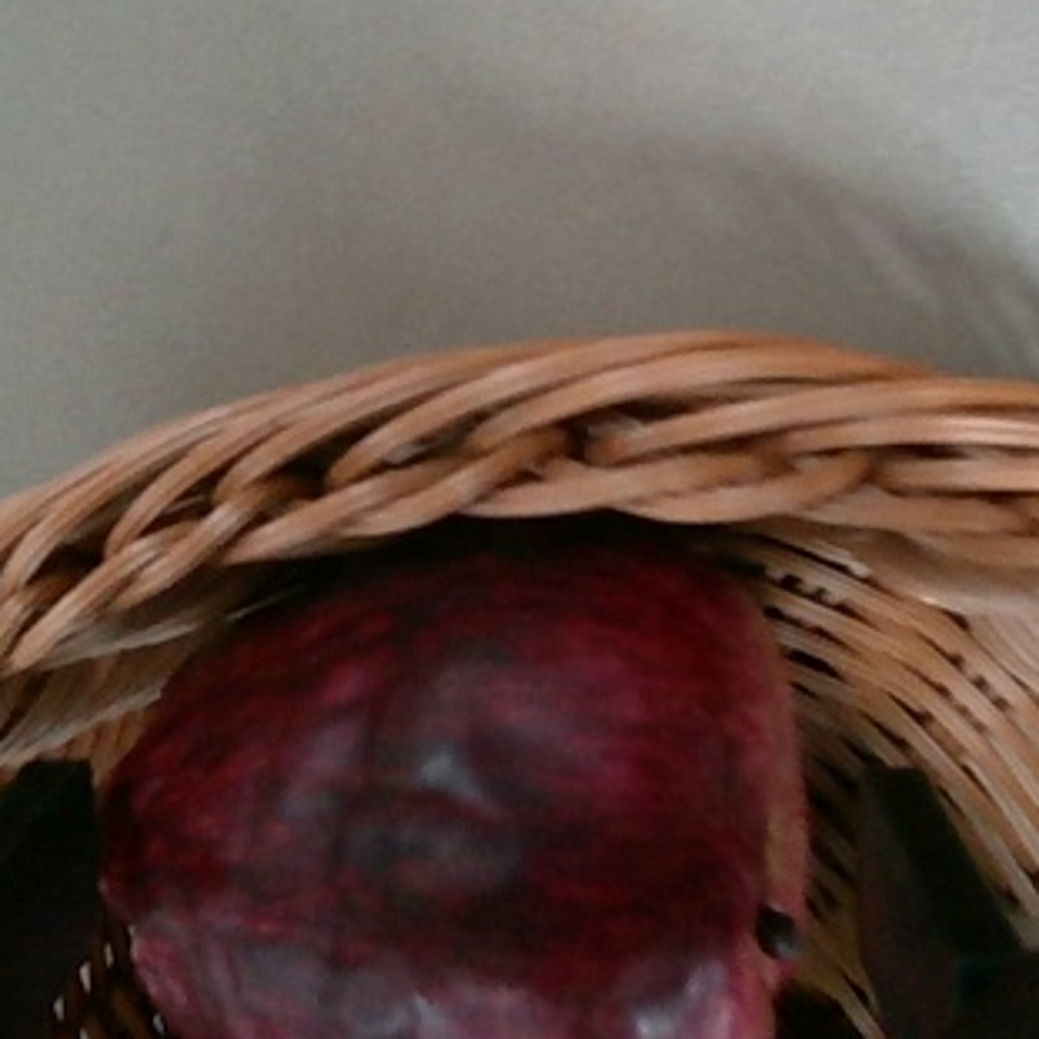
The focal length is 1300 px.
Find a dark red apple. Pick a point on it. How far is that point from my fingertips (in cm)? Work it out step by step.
Where the fingertips would meet: pixel (477, 841), depth ≈ 16.4 cm
Dark red apple: pixel (449, 856), depth ≈ 12.4 cm
Ahead = object depth − fingertip depth = 12.4 − 16.4 = -4.0 cm
Right of the fingertips ≈ 0.0 cm
Down from the fingertips ≈ -1.4 cm
Straight-line distance = √(ahead² + right² + down²) = √((-4.0)² + 0.0² + (-1.4)²) = 4.2 cm
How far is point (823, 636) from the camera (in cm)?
18.3
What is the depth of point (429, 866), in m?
0.124
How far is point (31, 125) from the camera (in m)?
0.187
